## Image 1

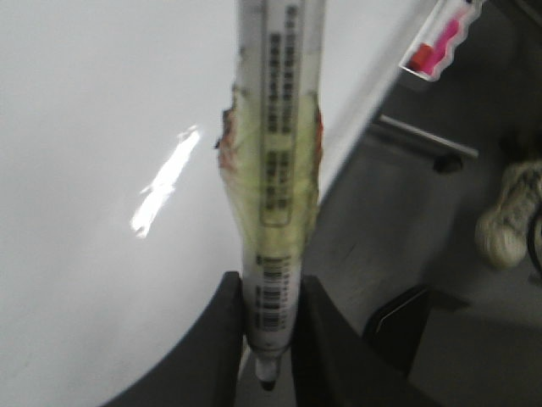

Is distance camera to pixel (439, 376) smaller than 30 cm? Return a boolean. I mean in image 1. False
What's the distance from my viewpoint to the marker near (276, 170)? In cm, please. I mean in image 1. 7.4
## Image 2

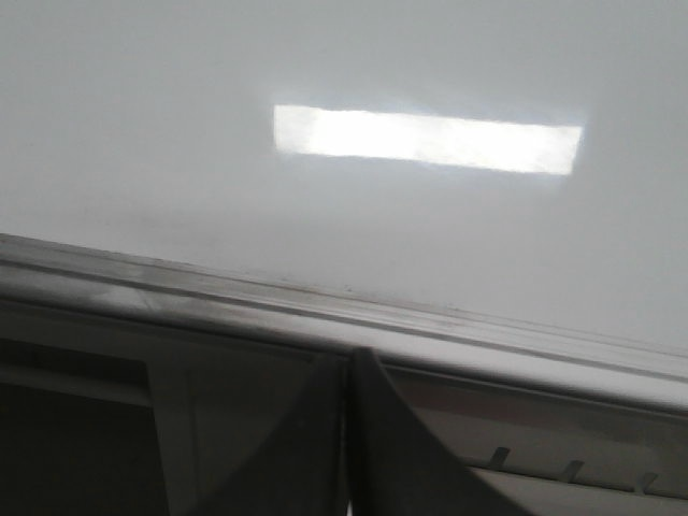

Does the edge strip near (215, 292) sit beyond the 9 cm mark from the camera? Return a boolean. True
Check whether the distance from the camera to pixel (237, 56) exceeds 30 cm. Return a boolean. False
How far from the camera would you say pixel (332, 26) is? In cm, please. 20.8
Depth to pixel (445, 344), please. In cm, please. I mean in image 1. 73.2
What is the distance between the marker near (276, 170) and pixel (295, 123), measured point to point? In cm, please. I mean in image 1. 0.9
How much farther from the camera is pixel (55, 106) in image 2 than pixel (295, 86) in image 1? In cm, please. 12.9
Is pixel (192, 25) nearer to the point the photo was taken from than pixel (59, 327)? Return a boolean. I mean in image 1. False
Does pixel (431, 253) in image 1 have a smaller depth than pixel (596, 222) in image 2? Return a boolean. False
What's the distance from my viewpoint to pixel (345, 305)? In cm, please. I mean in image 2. 18.2
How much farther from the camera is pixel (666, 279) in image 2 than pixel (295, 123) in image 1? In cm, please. 12.2
